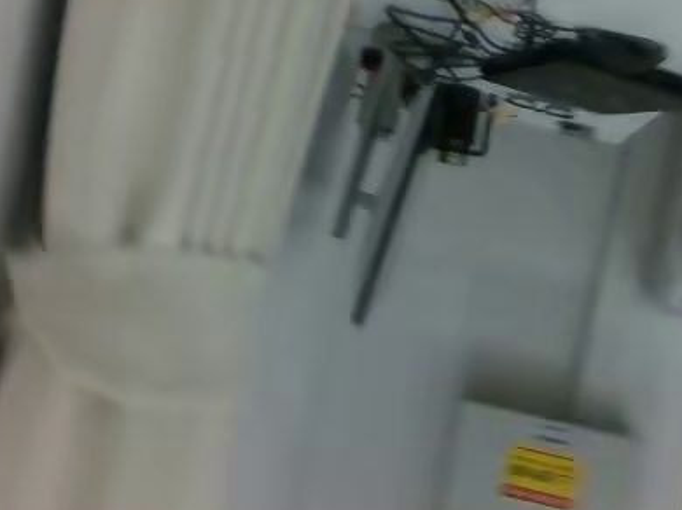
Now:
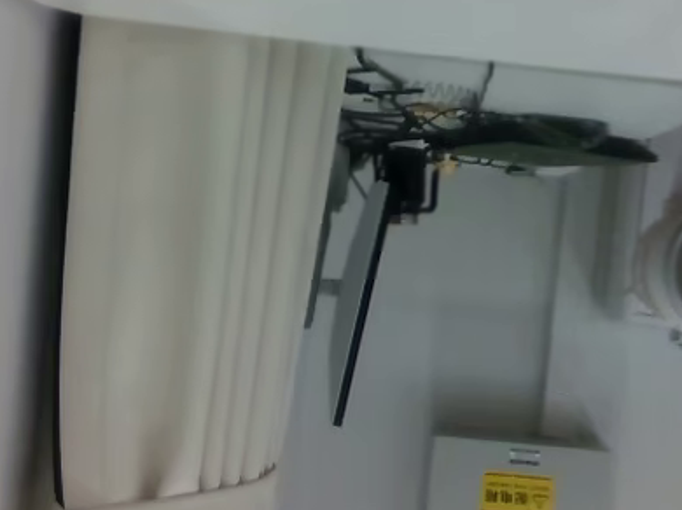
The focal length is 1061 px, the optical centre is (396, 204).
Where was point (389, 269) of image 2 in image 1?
[434, 229]
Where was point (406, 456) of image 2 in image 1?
[431, 420]
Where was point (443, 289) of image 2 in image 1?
[487, 255]
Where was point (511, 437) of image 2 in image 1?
[540, 413]
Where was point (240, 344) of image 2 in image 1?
[239, 100]
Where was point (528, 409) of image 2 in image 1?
[562, 392]
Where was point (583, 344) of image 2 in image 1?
[624, 327]
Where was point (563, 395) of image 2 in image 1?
[599, 382]
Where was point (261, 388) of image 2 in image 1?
[258, 160]
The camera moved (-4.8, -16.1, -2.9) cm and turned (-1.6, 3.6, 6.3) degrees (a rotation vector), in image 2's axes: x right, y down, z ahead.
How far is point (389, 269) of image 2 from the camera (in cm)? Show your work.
In image 1: (434, 229)
Lens distortion: small
Corrected for the turn = (434, 229) rotated by (1.6, -3.6, -6.3) degrees = (368, 199)
Disparity in y = 199 - 269 = -70 px
Pixels from centre = 199 - 204 = -5 px
Depth = (focal length * move down - pixels from centre * move ahead) / disparity = (1061 * (-16.1) - (-5) * (-2.9)) / (-70) = (-17082.1 - 14.5) / (-70) = -17096.6 / (-70) = 244.2 cm
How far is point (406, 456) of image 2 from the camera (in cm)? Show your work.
In image 1: (431, 420)
Lens distortion: small
Corrected for the turn = (431, 420) rotated by (1.6, -3.6, -6.3) degrees = (386, 388)
Disparity in y = 388 - 456 = -68 px
Pixels from centre = 388 - 204 = 184 px
Depth = (focal length * move down - pixels from centre * move ahead) / disparity = (1061 * (-16.1) - 184 * (-2.9)) / (-68) = (-17082.1 - (-533.6)) / (-68) = -16548.5 / (-68) = 243.4 cm
